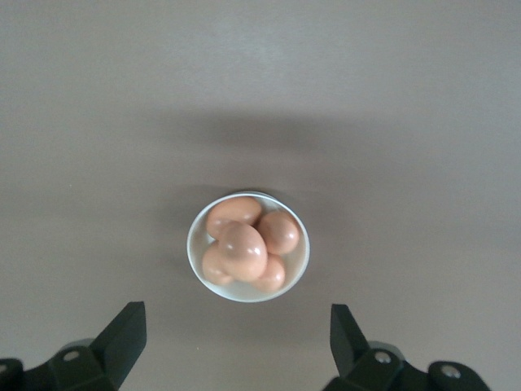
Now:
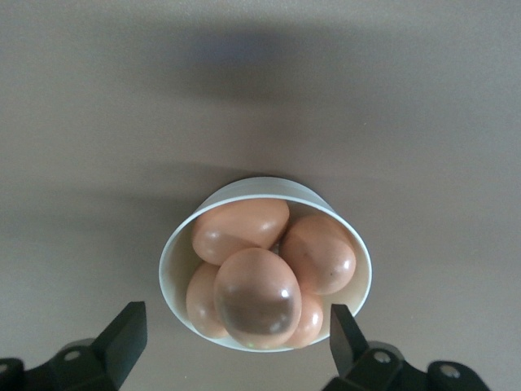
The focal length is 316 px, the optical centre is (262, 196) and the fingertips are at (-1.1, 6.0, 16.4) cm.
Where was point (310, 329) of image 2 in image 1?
[275, 279]
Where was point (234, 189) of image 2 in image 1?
[230, 195]
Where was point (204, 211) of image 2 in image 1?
[213, 205]
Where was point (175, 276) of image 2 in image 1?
[196, 250]
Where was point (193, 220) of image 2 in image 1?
[207, 214]
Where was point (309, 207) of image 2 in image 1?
[274, 206]
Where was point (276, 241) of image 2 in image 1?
[253, 224]
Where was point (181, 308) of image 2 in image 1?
[199, 271]
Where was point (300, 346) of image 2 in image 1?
[271, 294]
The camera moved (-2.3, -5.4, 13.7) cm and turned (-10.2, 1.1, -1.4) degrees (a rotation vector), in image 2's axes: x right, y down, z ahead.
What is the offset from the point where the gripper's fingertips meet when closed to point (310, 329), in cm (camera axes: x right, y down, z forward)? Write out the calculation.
In image 1: (275, 279)
Lens distortion: small
Corrected for the turn = (275, 279) rotated by (10.2, -1.1, 1.4) degrees = (267, 221)
Disparity in y = 221 - 329 = -108 px
Pixels from centre = 221 - 196 = 25 px
Depth = (focal length * move down - pixels from centre * move ahead) / disparity = (316 * (-5.4) - 25 * 13.7) / (-108) = (-1706.4 - 342.5) / (-108) = -2048.9 / (-108) = 19.0 cm
Right of the camera = (x - centre x) * depth / focal length = (310 - 262) * 19.0 / 316 = 2.9 cm
Down from the camera = (y - centre y) * depth / focal length = (329 - 196) * 19.0 / 316 = 8.0 cm
Offset = (right, down, depth) - fingertips = (2.9, 8.0, 19.0) - (-1.1, 6.0, 16.4) = (4.0, 2.0, 2.6) cm
If I closed now, would that point be between the fingertips? no
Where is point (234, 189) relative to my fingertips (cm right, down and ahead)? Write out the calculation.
In image 1: (230, 195)
Lens distortion: small
Corrected for the turn = (230, 195) rotated by (10.2, -1.1, 1.4) degrees = (224, 137)
Disparity in y = 137 - 189 = -52 px
Pixels from centre = 137 - 196 = -59 px
Depth = (focal length * move down - pixels from centre * move ahead) / disparity = (316 * (-5.4) - (-59) * 13.7) / (-52) = (-1706.4 - (-808.3)) / (-52) = -898.1 / (-52) = 17.3 cm
Right of the camera = (x - centre x) * depth / focal length = (234 - 262) * 17.3 / 316 = -1.5 cm
Down from the camera = (y - centre y) * depth / focal length = (189 - 196) * 17.3 / 316 = -0.4 cm
Offset = (right, down, depth) - fingertips = (-1.5, -0.4, 17.3) - (-1.1, 6.0, 16.4) = (-0.4, -6.4, 0.9) cm
If I closed now, would that point be between the fingertips? no
